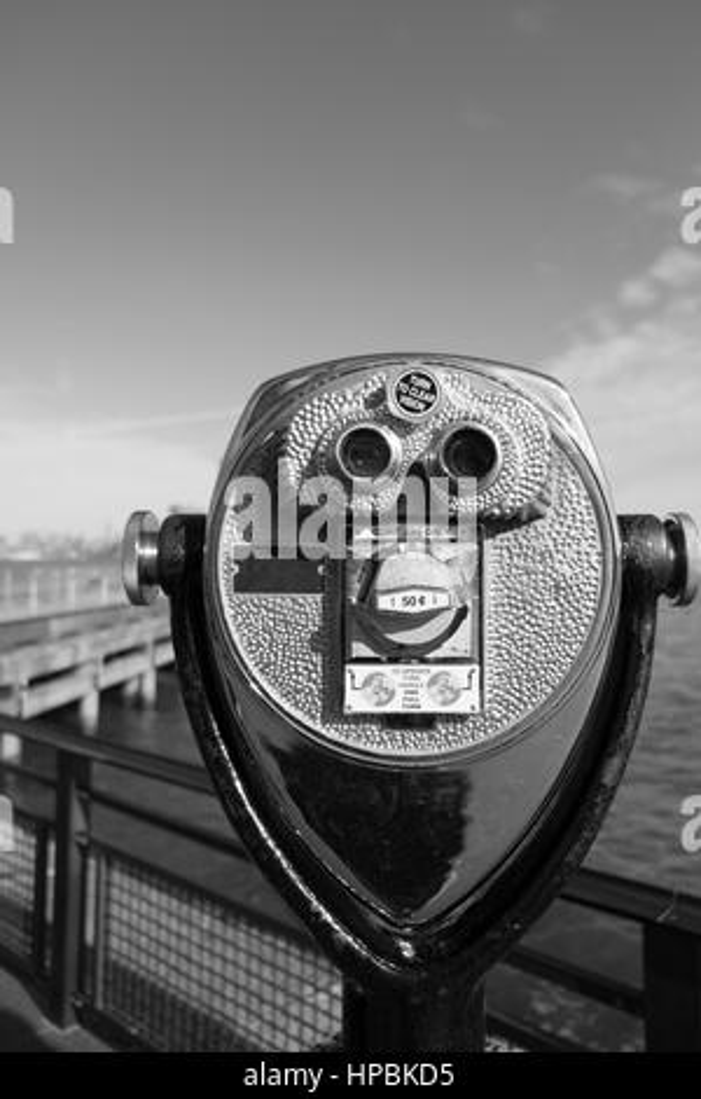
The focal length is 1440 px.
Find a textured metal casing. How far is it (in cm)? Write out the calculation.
Pixel: (519, 555)
Endpoints: (211, 630), (608, 499)
Size in pixels = sqrt((608 - 211)^2 + (630 - 499)^2) = 418 px
Real size: about 26.5 cm
Depth = focal length * real size / size in pixels = 1440 * 26.5 / 418 = 91.3 cm
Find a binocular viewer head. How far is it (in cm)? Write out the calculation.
Pixel: (412, 555)
Endpoints: (206, 574), (618, 536)
Size in pixels = sqrt((618 - 206)^2 + (574 - 536)^2) = 414 px
Real size: about 26.0 cm
Depth = focal length * real size / size in pixels = 1440 * 26.0 / 414 = 90.4 cm
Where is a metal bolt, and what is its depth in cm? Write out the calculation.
Pixel: (141, 560)
Endpoints: (141, 513), (141, 604)
Size in pixels = 604 - 513 = 91 px
Real size: about 6.1 cm
Depth = focal length * real size / size in pixels = 1440 * 6.1 / 91 = 96.5 cm
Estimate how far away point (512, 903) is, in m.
0.930
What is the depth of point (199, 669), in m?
0.961
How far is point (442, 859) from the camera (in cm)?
92.4
